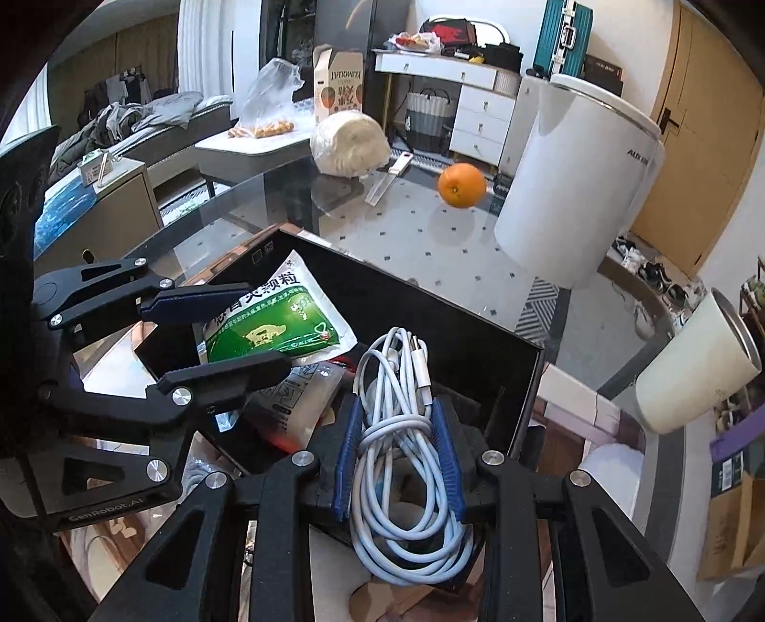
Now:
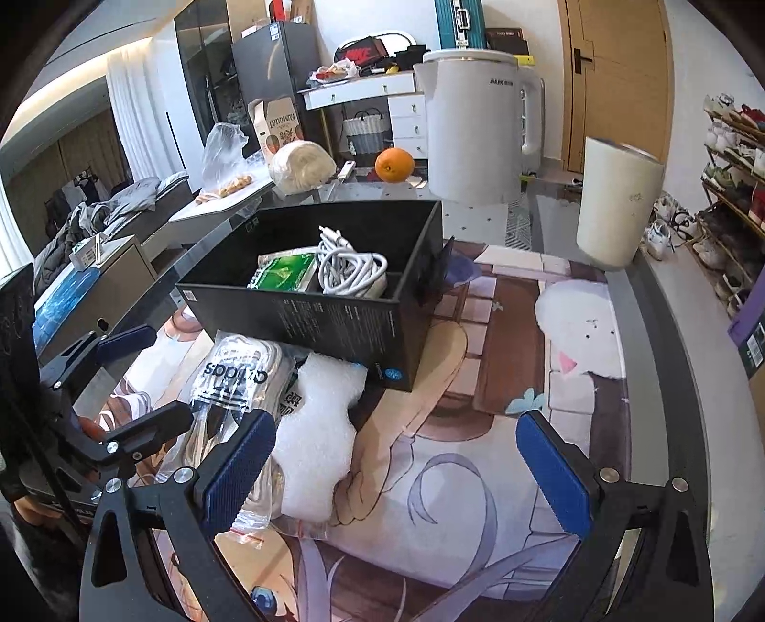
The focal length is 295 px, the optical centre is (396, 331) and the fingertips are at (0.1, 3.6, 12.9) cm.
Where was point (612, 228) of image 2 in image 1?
[683, 402]
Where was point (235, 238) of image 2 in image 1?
[236, 269]
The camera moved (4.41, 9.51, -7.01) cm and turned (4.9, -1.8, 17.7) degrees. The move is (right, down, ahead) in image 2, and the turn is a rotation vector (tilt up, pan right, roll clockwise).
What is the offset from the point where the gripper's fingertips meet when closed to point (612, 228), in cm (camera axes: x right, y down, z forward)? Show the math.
Same point in image 1: (683, 402)
Lens distortion: too large to triangulate
Depth by eye: about 21.2 cm
Right of the camera: about 20.6 cm
Down from the camera: about -9.8 cm
From the fingertips = (right, down, depth) - fingertips = (20.6, -9.8, 21.2) - (0.1, 3.6, 12.9) = (20.5, -13.4, 8.3) cm
Would the fingertips close on that exact spot? no
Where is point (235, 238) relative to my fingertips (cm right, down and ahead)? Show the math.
Same point in image 1: (236, 269)
Lens distortion: too large to triangulate
Depth by eye: about 22.5 cm
Right of the camera: about -14.4 cm
Down from the camera: about -8.4 cm
From the fingertips = (right, down, depth) - fingertips = (-14.4, -8.4, 22.5) - (0.1, 3.6, 12.9) = (-14.5, -12.0, 9.6) cm
Would the fingertips close on that exact spot? no
